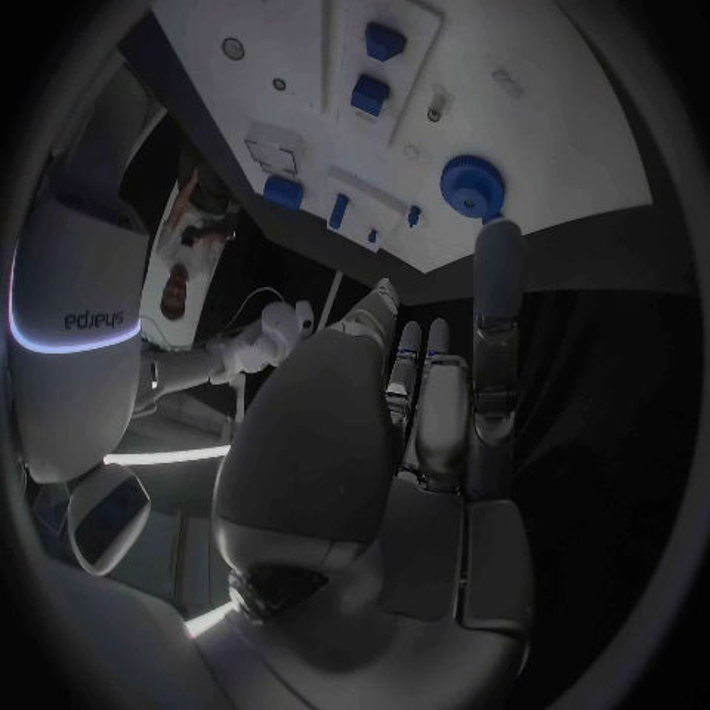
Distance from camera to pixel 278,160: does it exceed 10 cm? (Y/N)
Y
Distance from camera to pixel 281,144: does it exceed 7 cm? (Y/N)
Y
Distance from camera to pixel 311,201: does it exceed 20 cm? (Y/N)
Y
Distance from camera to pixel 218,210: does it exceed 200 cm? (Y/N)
N
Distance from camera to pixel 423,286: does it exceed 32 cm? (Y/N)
Y
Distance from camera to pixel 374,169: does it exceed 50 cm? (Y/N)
N
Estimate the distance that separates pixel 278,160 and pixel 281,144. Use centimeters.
2.9
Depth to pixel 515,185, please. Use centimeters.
12.0
